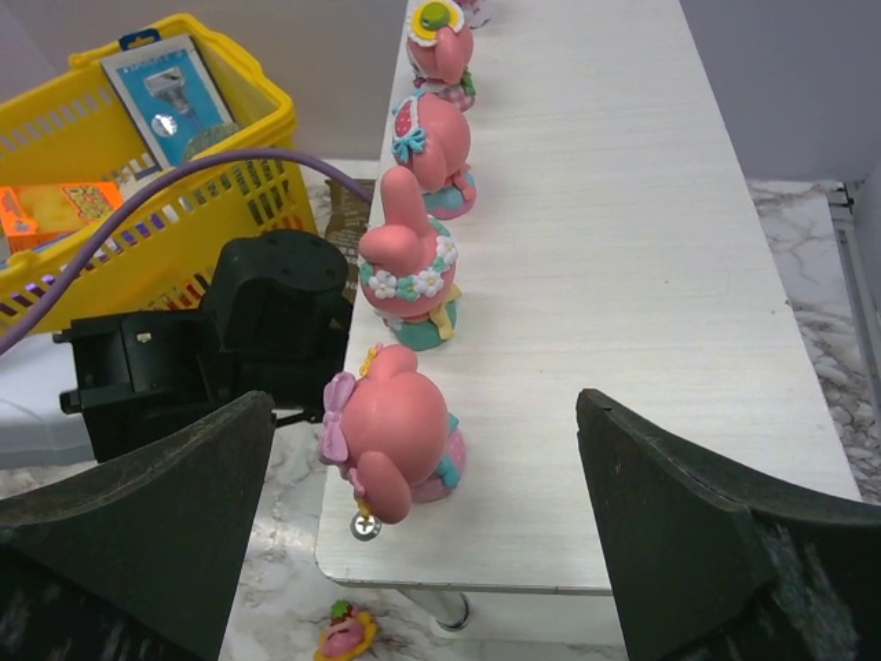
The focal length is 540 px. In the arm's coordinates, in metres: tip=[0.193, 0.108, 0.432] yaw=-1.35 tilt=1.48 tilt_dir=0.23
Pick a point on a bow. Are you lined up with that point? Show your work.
Bow: at (335, 394)
Where the gripper would land, going straight down: (452, 484)
Offset right in the image ≈ -0.032 m
Offset up in the image ≈ 0.016 m
Image right, in the arm's axes = (cos(yaw), sin(yaw)) = (cos(-1.35), sin(-1.35)) = (0.219, -0.976)
Image up, in the arm's axes = (-sin(yaw), cos(yaw)) = (0.976, 0.219)
Move = offset right * image right + offset up * image up = -0.032 * (0.219, -0.976) + 0.016 * (0.976, 0.219) = (0.009, 0.035) m
New position = tip + move = (0.193, 0.108) + (0.009, 0.035) = (0.202, 0.143) m
Distance to move = sqrt(0.009^2 + 0.035^2) = 0.036 m
Lined up (within 0.02 m)? 0.036 >= 0.02, so no
